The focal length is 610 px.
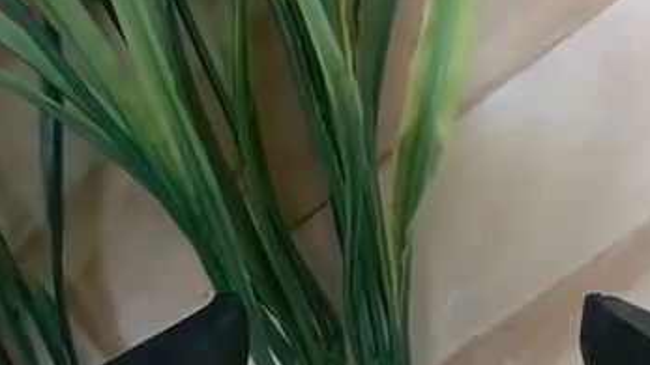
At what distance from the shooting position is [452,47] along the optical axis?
12.5 centimetres

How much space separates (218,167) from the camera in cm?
12.3

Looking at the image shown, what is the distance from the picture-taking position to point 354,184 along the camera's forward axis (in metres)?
0.124

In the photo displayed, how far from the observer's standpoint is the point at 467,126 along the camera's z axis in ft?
0.423

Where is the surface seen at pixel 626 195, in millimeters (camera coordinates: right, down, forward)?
(66, 3, 128)

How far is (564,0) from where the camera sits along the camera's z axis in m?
0.123

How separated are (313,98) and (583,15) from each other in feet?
0.191

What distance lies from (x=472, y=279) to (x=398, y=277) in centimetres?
1.8

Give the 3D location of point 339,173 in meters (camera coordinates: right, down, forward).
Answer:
(0.003, -0.002, 0.126)

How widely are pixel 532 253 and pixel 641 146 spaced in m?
0.033

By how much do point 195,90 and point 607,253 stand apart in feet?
0.314

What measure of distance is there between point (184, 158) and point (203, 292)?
0.124ft

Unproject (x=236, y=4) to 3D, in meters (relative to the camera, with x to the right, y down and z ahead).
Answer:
(-0.018, -0.036, 0.126)

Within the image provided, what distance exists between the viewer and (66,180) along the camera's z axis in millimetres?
138

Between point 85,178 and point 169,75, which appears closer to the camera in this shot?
point 169,75

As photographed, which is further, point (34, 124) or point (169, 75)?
point (34, 124)

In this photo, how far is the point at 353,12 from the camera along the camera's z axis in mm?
124

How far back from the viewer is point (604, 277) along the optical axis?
5.18 inches

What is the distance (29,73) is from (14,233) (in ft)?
0.120

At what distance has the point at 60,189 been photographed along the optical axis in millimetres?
138
